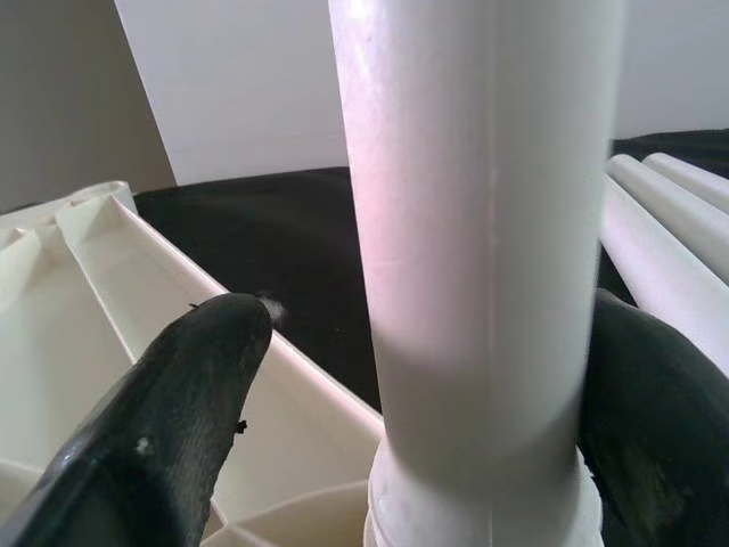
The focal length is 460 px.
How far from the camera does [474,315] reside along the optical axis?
0.204ft

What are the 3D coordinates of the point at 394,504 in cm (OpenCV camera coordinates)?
(0.6, 4.4, 8.5)

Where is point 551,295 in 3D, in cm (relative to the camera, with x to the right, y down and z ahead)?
(2.5, 0.4, 6.2)

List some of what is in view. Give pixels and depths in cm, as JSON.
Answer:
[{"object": "leg", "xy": [478, 228], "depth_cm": 5.8}]

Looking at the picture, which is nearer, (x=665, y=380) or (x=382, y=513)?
(x=665, y=380)

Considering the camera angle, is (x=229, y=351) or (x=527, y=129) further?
(x=229, y=351)

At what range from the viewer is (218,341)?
0.251 ft

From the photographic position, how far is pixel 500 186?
57mm

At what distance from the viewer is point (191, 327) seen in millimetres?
76

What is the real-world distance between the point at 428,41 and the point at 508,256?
2.8cm

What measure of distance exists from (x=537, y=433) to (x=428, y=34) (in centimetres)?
5.7

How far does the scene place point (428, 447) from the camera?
73 mm

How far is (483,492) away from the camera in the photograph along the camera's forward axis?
0.073 m

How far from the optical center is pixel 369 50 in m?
0.059

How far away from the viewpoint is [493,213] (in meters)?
0.057

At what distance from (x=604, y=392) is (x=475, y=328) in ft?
0.080
